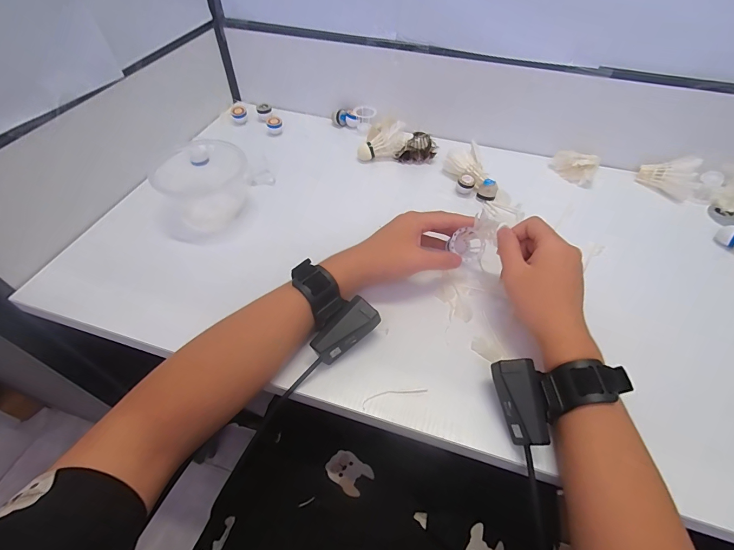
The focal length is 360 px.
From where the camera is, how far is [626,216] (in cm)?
54.2

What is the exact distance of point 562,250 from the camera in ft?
1.10

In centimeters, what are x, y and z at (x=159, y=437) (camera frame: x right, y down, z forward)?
(-15.6, 12.2, 27.0)

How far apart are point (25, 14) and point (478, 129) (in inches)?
23.34

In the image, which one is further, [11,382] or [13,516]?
[11,382]

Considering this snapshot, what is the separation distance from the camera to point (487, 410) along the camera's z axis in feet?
1.10

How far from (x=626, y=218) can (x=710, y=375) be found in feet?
0.82

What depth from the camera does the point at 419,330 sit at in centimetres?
39.2

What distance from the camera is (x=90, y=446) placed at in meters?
0.26

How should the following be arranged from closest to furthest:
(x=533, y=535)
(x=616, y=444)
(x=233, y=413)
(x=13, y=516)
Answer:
(x=13, y=516), (x=616, y=444), (x=233, y=413), (x=533, y=535)

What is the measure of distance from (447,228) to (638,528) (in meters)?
0.29

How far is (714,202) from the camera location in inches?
20.48

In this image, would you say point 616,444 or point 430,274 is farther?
point 430,274

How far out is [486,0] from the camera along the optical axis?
515 mm

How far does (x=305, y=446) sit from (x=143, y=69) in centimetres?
54.5

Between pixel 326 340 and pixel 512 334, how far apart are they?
0.20m

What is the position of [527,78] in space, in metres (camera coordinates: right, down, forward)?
(0.249, -0.304, 0.556)

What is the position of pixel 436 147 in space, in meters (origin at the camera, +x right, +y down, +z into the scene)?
(0.113, -0.209, 0.588)

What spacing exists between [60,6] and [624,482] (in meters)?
0.68

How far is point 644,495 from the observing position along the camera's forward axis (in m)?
0.25

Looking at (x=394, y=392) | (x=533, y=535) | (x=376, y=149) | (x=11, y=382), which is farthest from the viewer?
(x=11, y=382)

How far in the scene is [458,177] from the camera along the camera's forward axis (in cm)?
52.8

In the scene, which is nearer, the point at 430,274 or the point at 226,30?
the point at 430,274
